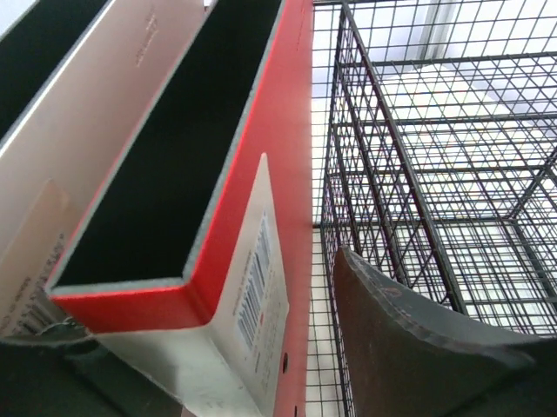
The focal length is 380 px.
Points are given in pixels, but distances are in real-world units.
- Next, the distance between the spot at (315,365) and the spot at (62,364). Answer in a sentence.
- The distance of the spot at (315,365) from the spot at (62,364) is about 31 centimetres.
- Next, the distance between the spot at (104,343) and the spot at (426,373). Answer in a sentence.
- The distance of the spot at (104,343) from the spot at (426,373) is about 5 centimetres.
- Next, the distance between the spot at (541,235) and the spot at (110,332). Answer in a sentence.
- The distance of the spot at (541,235) from the spot at (110,332) is about 48 centimetres.
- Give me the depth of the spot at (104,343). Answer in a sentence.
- The photo places the spot at (104,343) at a depth of 6 centimetres.
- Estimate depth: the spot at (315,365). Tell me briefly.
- The spot at (315,365) is at a depth of 33 centimetres.
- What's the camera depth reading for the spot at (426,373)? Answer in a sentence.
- The camera is separated from the spot at (426,373) by 6 centimetres.
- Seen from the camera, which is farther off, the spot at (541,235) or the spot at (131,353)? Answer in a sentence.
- Checking the spot at (541,235) against the spot at (131,353), the farther from the camera turns out to be the spot at (541,235).
